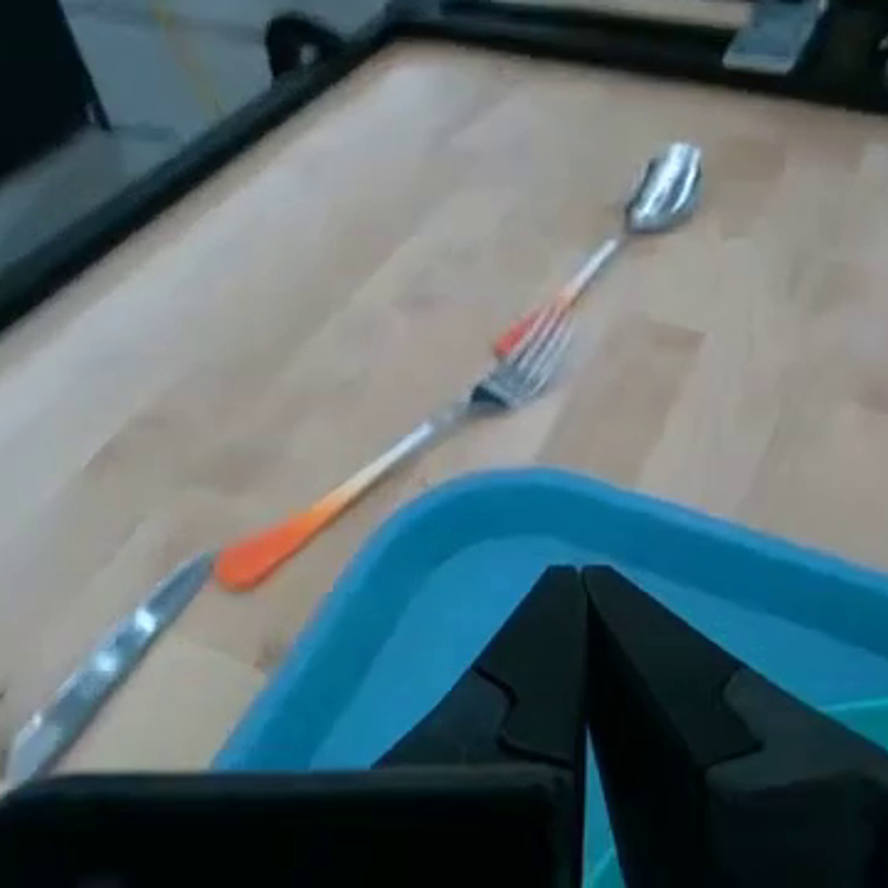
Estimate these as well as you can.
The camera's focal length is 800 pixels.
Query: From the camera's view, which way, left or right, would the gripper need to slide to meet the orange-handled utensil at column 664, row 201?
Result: right
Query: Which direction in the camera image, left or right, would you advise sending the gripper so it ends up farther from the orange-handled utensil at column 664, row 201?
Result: left
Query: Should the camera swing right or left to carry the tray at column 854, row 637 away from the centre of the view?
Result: left
